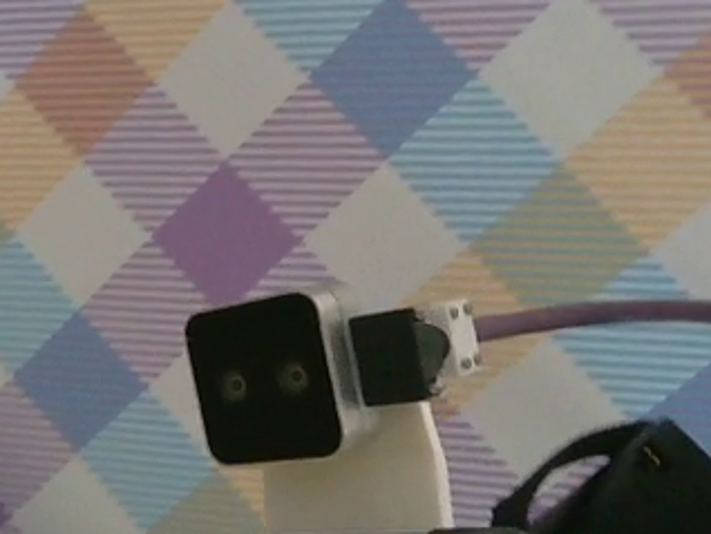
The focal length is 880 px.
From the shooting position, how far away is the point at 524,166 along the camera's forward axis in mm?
673

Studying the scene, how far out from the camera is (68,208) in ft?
2.34

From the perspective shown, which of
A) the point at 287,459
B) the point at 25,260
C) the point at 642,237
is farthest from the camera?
the point at 25,260

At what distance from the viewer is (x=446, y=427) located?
68.6 cm

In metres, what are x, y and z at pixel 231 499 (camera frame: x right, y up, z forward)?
(-0.101, -0.190, 0.701)

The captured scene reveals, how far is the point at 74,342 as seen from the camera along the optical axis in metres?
0.71

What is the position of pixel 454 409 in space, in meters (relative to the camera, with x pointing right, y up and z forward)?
(0.074, -0.110, 0.684)

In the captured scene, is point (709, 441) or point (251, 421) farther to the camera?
point (709, 441)

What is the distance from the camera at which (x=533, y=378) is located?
678 mm

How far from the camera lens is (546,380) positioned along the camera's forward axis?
678 mm

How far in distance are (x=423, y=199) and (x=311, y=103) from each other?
0.371 feet

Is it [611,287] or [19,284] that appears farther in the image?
[19,284]

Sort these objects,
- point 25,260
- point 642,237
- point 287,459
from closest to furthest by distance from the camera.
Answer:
point 287,459
point 642,237
point 25,260

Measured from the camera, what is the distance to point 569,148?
669mm

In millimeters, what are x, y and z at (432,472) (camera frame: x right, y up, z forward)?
(18, -48, 207)

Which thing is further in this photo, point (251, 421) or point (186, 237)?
point (186, 237)

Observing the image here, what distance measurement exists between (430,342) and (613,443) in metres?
0.09

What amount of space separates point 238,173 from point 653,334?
1.085 feet

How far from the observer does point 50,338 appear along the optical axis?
0.72 metres

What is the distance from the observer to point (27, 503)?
721 millimetres

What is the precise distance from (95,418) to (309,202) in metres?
0.26

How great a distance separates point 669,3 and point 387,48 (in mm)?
193
